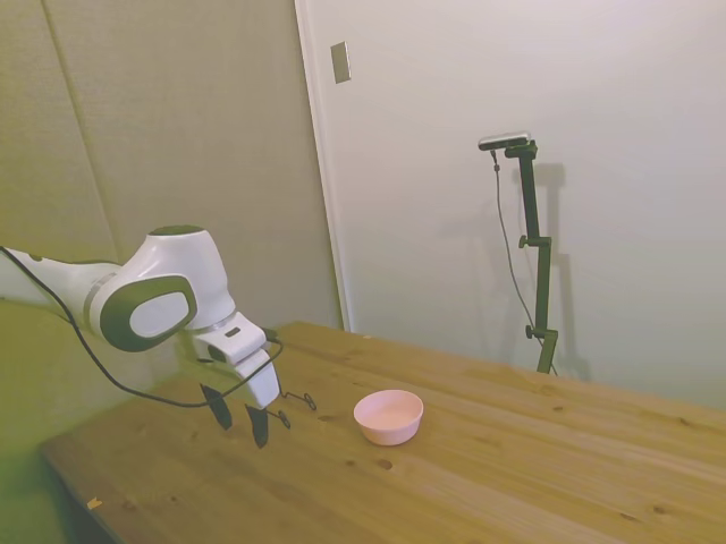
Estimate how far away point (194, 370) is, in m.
0.689
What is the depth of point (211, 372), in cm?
65.5
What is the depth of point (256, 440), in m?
0.669
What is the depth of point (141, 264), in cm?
53.4
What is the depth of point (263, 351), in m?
0.613
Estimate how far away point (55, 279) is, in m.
0.547
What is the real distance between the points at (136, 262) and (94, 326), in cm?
8.8
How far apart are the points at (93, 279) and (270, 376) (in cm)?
25.3
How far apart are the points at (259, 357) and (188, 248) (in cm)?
17.1
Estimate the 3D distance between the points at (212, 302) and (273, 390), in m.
0.148
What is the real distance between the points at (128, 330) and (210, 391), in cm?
23.4
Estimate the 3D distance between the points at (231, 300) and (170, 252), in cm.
11.6
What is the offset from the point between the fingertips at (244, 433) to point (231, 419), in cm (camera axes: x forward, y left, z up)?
2.8, 2.8, 1.3
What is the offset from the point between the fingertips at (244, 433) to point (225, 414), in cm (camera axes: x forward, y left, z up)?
1.5, 3.6, 2.6
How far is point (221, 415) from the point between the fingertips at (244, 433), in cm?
4.8
